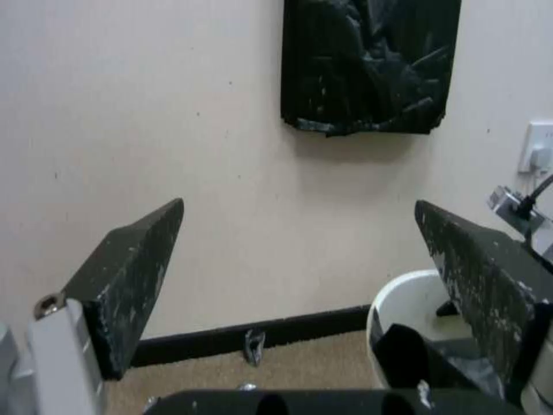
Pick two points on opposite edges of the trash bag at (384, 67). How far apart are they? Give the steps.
Physical size ~ 30.8 cm
Opposite edges: (282, 67), (451, 67)
Size in the image = 451 - 282 = 169 px
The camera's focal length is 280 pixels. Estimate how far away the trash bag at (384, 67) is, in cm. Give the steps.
Depth = focal length * physical size / size in the image = 280 * 30.8 / 169 = 51.0 cm
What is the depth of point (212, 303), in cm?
64.2
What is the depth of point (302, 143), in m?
0.564
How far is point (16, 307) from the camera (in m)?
0.567
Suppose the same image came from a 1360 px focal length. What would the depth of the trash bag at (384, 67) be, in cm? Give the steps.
Depth = focal length * physical size / size in the image = 1360 * 30.8 / 169 = 247.9 cm
